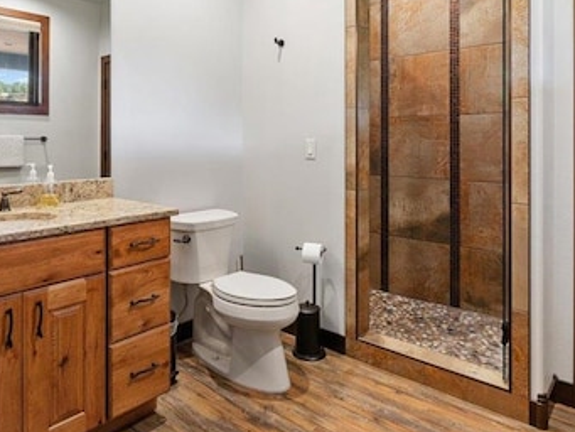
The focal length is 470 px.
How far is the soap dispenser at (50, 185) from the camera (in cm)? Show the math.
Edge pixels: (51, 163), (48, 207)
Real size: about 20.9 cm
Apparent size = sqrt((51 - 48)^2 + (207 - 163)^2) = 44 px
Distance = focal length * real size / apparent size = 470 * 20.9 / 44 = 223.2 cm
